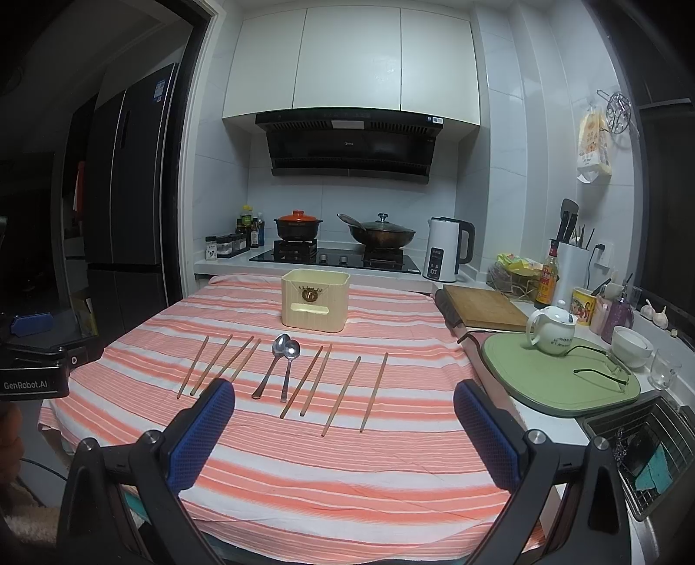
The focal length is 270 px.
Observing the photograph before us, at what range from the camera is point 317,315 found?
2.166 feet

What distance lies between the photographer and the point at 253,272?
41.17 inches

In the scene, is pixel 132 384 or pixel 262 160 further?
pixel 262 160

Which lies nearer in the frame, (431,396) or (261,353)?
(431,396)

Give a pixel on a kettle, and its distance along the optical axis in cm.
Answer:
(447, 250), 94.1 cm

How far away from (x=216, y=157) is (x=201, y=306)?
828 millimetres

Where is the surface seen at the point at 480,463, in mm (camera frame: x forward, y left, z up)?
(284, -192, -227)

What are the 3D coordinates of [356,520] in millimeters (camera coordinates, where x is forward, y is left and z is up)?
(218, -15, -240)

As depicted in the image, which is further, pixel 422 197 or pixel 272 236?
pixel 272 236

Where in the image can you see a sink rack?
[647,452]

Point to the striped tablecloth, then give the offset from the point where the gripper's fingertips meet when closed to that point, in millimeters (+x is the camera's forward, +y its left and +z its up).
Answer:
(339, 469), offset (162, 6, -179)

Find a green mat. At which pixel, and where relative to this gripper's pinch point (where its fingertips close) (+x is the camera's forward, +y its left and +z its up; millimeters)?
(560,380), offset (215, -390, -107)

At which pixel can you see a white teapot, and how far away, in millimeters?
(551, 330), 413 millimeters

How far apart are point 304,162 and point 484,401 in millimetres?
1491

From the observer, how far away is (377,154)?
1231 mm

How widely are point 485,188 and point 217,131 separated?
1297 millimetres

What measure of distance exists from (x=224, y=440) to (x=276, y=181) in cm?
151.7

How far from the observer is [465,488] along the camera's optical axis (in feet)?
0.816

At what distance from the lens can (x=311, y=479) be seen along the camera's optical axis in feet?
0.891

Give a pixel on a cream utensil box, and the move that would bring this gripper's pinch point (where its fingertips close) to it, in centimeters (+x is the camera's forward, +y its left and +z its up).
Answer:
(316,300), offset (51.7, 6.6, 3.7)

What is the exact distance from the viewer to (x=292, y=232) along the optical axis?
1.247m

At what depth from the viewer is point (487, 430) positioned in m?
0.077

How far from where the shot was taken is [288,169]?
1425 mm
